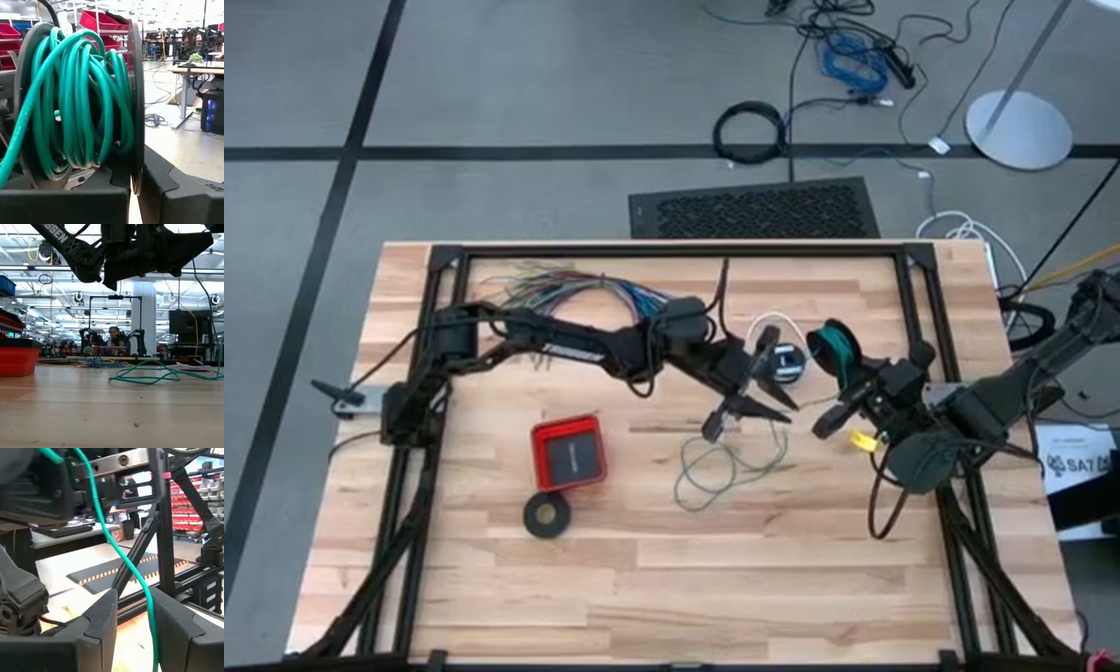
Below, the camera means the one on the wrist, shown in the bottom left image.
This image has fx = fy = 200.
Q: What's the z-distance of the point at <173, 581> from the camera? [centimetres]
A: 54.1 cm.
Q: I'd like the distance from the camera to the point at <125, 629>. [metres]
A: 0.449 m.
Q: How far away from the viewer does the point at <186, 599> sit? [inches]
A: 20.8 in.
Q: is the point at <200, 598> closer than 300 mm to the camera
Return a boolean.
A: False
